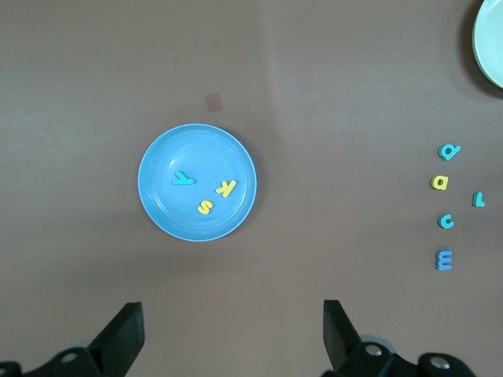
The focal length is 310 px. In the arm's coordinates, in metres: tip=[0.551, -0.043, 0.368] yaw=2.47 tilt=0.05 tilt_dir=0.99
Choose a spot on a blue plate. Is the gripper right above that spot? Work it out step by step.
Blue plate: pixel (160, 199)
Going straight down, the gripper lands at: (247, 198)
Gap right in the image ≈ -0.149 m
Gap up in the image ≈ 0.000 m
Image right, in the arm's axes = (cos(yaw), sin(yaw)) = (cos(2.47), sin(2.47)) = (-0.783, 0.622)
Image up, in the arm's axes = (-sin(yaw), cos(yaw)) = (-0.622, -0.783)
Move = gap right × image right + gap up × image up = -0.149 × (-0.783, 0.622) + 0.000 × (-0.622, -0.783) = (0.117, -0.093) m
New position = tip + move = (0.551, -0.043) + (0.117, -0.093) = (0.668, -0.136) m
Length of the move = √(0.117² + (-0.093)²) = 0.149 m
Lined up (within 0.02 m)? 0.149 ≥ 0.02, so no
